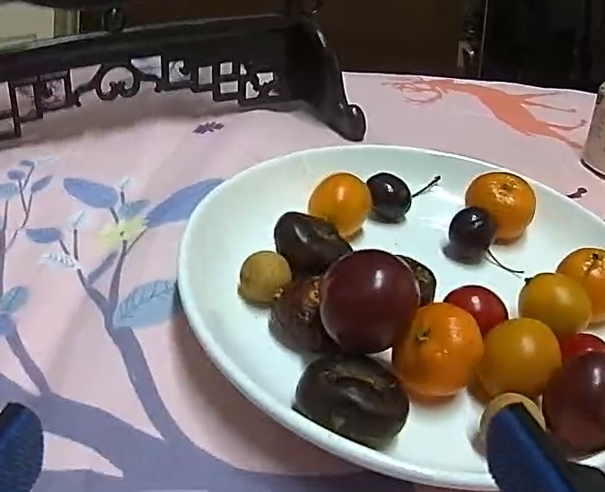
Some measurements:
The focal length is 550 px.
(1) Estimate the camera's range to the point at (595, 450). (in centimeters)
Solution: The point at (595, 450) has a depth from the camera of 17.4 cm.
(2) Estimate the camera's range to the point at (574, 36). (in centimeters)
Solution: The point at (574, 36) has a depth from the camera of 105.3 cm.
(3) Estimate the camera's range to the point at (37, 88). (in centimeters)
Solution: The point at (37, 88) has a depth from the camera of 39.1 cm.
(4) Estimate the camera's range to the point at (12, 301). (in centimeters)
Solution: The point at (12, 301) has a depth from the camera of 26.3 cm.
(5) Estimate the camera's range to the point at (470, 60). (in centimeters)
Solution: The point at (470, 60) has a depth from the camera of 115.6 cm.
(6) Estimate the camera's range to the point at (349, 298). (in centimeters)
Solution: The point at (349, 298) has a depth from the camera of 20.3 cm.
(7) How far is the point at (595, 450) from the point at (12, 301) in centimeters?
Solution: A string stretched from the point at (595, 450) to the point at (12, 301) would measure 28.1 cm.
(8) Say whether the point at (342, 9) is located less than 200 cm from the camera that shot this. (yes/no)
Solution: yes
